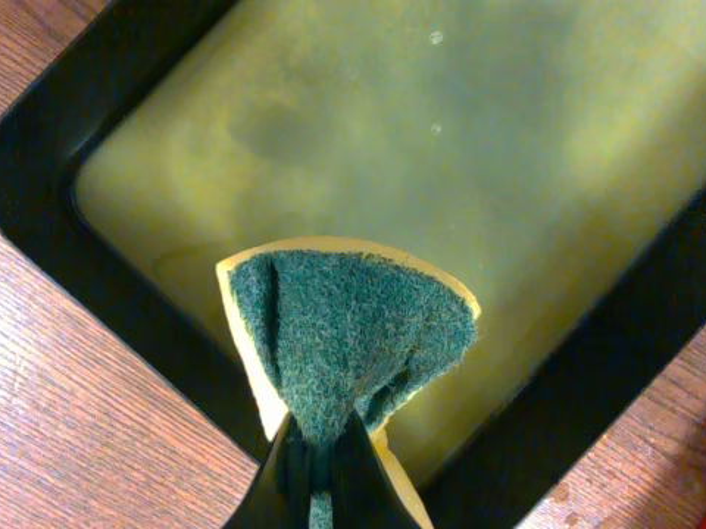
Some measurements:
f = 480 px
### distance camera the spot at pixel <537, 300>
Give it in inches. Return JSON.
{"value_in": 7.2}

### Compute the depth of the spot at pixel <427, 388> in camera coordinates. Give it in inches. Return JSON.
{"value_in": 7.1}

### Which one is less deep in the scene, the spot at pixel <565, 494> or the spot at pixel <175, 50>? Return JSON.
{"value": "spot at pixel <175, 50>"}

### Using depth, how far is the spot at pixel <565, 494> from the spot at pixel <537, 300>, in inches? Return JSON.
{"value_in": 3.1}

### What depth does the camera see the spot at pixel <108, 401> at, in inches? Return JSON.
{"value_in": 6.7}

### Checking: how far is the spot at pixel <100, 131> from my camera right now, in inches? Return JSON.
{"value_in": 6.3}

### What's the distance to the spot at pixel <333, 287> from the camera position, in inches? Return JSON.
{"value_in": 3.9}

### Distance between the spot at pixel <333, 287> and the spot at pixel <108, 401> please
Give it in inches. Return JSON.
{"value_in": 4.7}

